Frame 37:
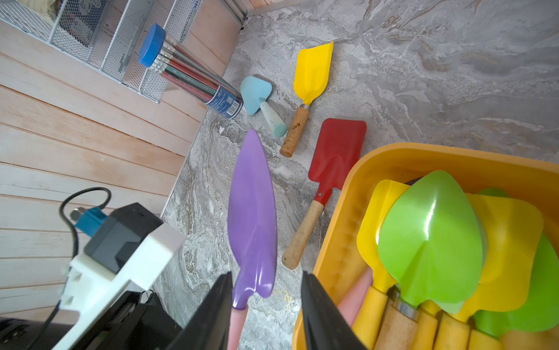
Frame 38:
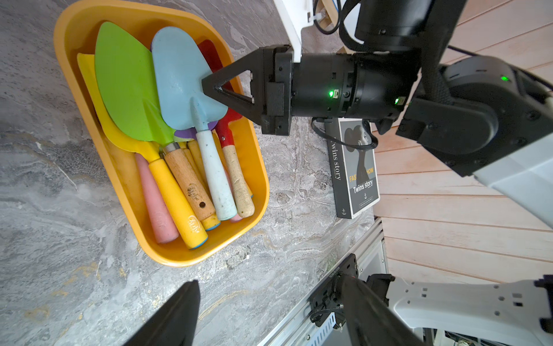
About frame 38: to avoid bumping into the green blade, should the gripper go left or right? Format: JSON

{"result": "right"}

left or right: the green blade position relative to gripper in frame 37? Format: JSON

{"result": "right"}

